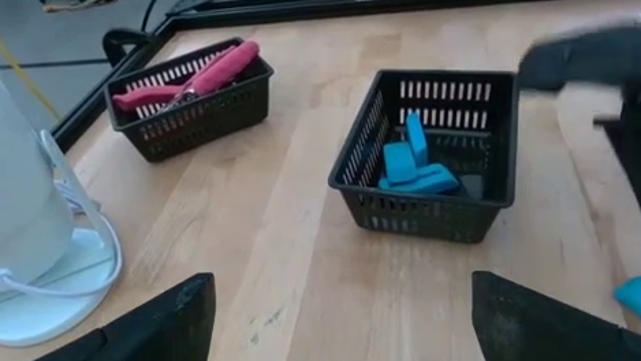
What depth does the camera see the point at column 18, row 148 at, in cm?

24.6 centimetres

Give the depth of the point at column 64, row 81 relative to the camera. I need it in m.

3.005 metres

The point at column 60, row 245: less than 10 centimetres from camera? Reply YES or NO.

NO

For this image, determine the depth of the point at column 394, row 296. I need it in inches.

11.4 inches

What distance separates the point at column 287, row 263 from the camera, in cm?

32.3 centimetres

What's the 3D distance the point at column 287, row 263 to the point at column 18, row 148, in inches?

7.3 inches

